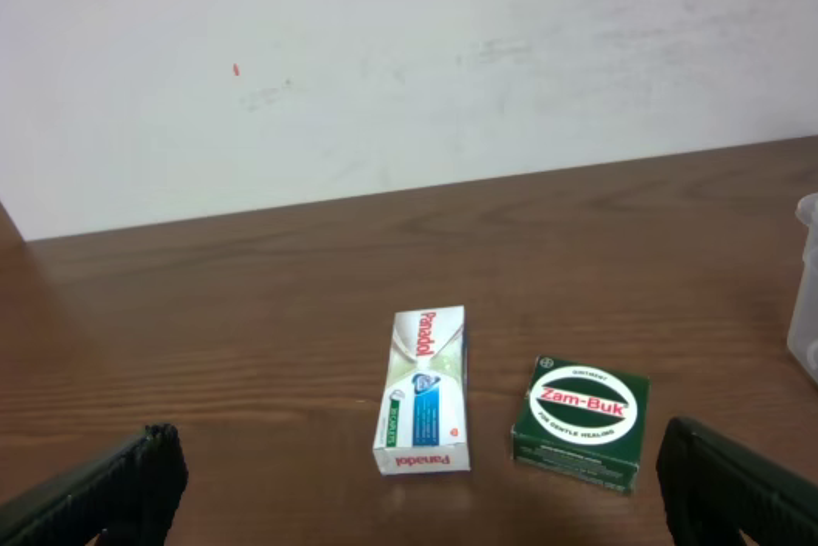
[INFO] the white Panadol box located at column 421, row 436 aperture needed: 4.8 cm
